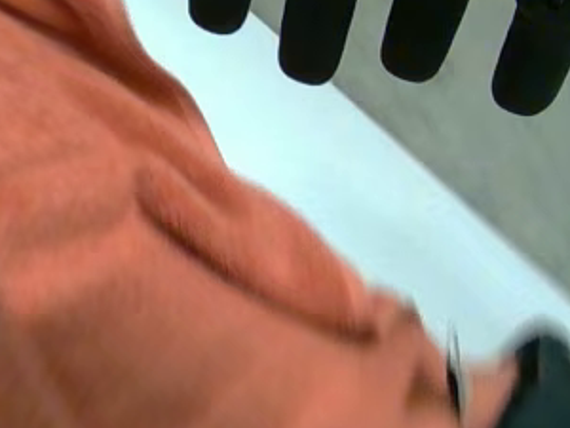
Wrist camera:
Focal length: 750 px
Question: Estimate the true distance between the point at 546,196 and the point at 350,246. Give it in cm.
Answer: 27.9 cm

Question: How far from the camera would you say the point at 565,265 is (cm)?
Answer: 67.3 cm

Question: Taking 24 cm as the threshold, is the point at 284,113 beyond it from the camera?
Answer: Yes

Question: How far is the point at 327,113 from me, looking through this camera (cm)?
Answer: 62.7 cm

